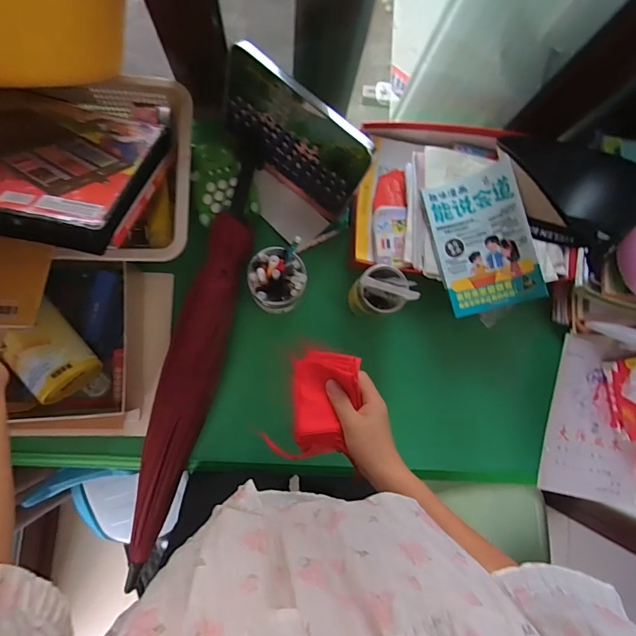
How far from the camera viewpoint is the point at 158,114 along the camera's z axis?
59.9 cm

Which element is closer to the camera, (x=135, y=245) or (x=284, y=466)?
(x=135, y=245)

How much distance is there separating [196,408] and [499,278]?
49.8cm

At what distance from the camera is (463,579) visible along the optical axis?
0.829 feet

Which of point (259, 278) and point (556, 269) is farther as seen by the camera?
point (556, 269)

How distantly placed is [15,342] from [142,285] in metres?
0.18

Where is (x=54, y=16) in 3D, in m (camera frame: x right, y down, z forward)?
(-0.317, -0.363, 0.490)

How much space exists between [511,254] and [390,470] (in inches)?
14.34

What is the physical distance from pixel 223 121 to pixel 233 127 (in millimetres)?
18

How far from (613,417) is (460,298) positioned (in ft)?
1.12

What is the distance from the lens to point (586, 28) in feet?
1.88

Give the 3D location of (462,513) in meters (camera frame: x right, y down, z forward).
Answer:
(0.355, 0.483, 0.994)

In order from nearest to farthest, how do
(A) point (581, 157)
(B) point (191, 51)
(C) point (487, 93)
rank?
(B) point (191, 51)
(A) point (581, 157)
(C) point (487, 93)

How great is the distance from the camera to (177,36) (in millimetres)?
532

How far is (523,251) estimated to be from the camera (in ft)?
1.88

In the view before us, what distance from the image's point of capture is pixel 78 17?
495mm

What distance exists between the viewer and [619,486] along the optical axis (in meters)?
0.68

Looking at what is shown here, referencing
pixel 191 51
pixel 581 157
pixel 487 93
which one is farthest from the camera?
pixel 487 93

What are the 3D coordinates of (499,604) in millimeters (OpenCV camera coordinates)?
(105, 165, 232)

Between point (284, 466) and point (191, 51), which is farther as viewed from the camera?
point (284, 466)

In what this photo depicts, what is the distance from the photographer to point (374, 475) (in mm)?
431

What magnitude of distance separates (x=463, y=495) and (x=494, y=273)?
0.64m

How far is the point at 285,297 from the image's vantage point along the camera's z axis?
55.5 centimetres
